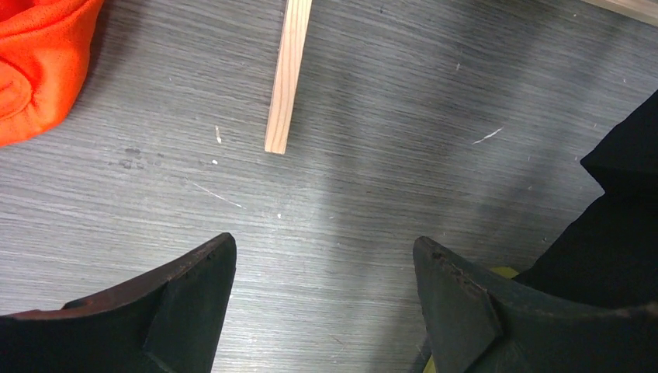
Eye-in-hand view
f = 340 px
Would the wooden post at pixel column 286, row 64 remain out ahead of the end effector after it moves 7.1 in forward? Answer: Nope.
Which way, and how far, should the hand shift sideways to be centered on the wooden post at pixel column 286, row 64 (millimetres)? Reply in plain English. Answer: The arm's lateral step to align the jaws with the wooden post at pixel column 286, row 64 is 22 mm left.
